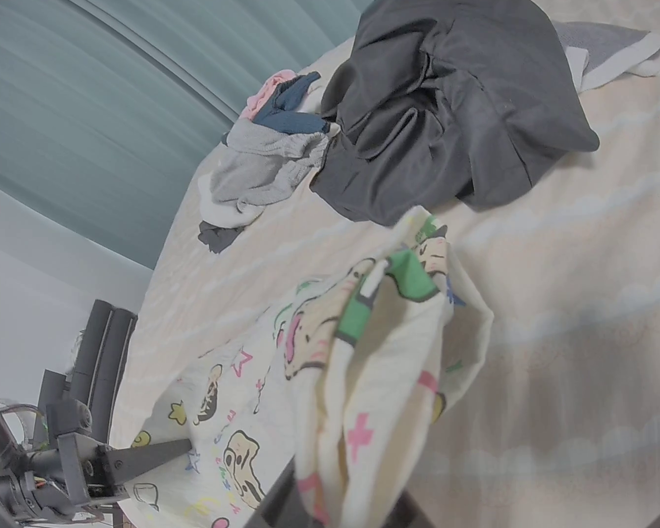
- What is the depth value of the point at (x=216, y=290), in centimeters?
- ~39.9 centimeters
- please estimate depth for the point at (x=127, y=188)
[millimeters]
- ~1468 millimeters
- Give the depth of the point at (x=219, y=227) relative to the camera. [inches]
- ~18.6 inches
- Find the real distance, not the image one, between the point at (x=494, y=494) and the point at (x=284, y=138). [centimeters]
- ~46.2 centimeters
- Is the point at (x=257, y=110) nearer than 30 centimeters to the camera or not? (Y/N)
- N
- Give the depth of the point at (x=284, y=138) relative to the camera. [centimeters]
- ~37.9 centimeters
